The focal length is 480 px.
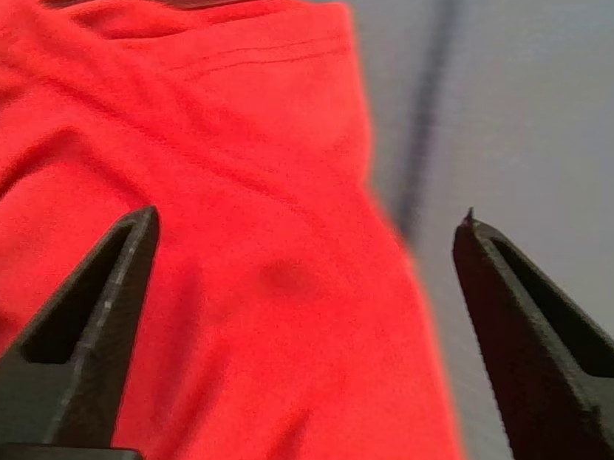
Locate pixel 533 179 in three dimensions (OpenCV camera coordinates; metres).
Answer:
(0.105, -0.024, 0.233)

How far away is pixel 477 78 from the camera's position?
237 mm

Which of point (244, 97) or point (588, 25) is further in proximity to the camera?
point (588, 25)

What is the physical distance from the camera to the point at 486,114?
0.234m

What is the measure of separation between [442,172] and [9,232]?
0.177 m

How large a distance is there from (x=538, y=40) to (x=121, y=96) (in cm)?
20.5

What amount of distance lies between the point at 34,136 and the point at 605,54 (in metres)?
0.279

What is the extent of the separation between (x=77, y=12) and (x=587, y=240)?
24.4cm

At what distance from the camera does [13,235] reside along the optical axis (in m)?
0.136

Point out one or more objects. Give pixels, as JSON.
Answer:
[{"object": "garment", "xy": [239, 153]}]

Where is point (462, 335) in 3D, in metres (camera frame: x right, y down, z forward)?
(0.065, 0.045, 0.208)

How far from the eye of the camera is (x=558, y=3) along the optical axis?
261 mm

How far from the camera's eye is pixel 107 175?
0.157 meters

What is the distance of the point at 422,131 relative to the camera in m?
0.231

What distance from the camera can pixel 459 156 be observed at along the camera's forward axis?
228 mm

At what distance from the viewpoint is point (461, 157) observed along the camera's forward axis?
0.228 meters

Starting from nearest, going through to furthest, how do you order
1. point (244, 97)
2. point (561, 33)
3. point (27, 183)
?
point (27, 183) → point (244, 97) → point (561, 33)

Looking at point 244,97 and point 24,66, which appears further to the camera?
point 244,97
